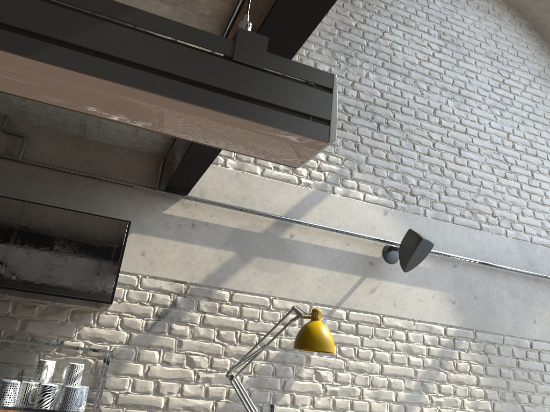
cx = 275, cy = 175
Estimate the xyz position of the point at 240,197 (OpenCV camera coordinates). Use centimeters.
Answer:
(-23, 15, 315)

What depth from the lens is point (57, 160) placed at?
9.14 feet

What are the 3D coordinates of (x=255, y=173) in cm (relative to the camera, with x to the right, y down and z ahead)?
(-13, -1, 324)

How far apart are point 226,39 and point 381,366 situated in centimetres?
297

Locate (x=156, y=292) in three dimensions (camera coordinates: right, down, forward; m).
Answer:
(-0.69, 0.68, 2.77)

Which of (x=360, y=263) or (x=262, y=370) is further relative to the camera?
(x=360, y=263)

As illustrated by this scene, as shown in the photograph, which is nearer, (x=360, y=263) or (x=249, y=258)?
(x=249, y=258)

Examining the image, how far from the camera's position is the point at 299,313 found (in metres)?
2.40

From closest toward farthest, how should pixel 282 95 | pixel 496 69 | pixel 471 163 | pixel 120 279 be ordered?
pixel 282 95 → pixel 120 279 → pixel 471 163 → pixel 496 69

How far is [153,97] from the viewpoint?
62cm

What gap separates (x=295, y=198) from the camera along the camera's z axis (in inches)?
130

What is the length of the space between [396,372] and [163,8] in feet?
8.82

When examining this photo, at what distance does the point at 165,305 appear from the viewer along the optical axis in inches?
109

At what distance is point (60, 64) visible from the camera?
22.8 inches

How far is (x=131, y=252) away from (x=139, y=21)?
2335 mm

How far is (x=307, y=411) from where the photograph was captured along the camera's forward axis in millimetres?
2870

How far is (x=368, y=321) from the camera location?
127 inches

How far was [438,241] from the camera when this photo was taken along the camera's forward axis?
365 centimetres

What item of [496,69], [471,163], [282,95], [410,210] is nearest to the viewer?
[282,95]

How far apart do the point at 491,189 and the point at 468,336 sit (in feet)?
4.16

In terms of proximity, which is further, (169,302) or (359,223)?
(359,223)

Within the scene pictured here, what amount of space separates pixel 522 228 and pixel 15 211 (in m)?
3.79

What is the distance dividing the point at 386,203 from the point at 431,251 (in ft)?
1.57
